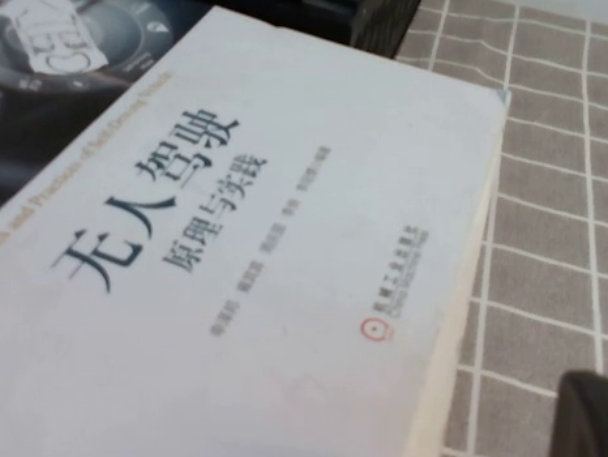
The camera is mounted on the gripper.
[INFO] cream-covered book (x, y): <212, 277>
